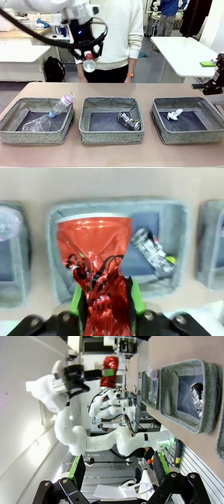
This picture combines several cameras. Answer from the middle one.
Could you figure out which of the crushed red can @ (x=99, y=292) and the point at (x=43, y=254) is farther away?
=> Probably the point at (x=43, y=254).
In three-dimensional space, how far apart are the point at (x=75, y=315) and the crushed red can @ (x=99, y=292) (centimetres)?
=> It comes to 2.6 centimetres.
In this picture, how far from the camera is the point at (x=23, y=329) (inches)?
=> The depth is 3.9 inches.
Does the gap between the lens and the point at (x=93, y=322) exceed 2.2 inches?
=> yes
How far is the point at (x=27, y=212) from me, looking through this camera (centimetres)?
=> Its depth is about 41.7 centimetres.
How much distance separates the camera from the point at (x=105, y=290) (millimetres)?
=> 134 millimetres, roughly.
